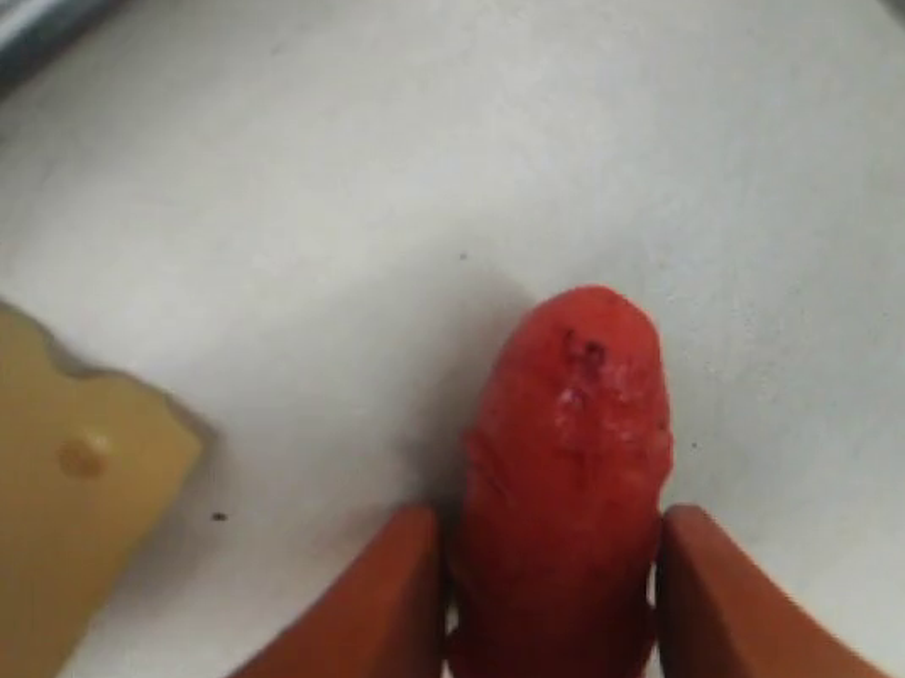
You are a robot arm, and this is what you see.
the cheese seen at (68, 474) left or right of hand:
left
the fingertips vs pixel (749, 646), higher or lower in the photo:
higher
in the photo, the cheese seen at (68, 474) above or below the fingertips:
above
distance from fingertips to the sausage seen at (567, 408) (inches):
1.4
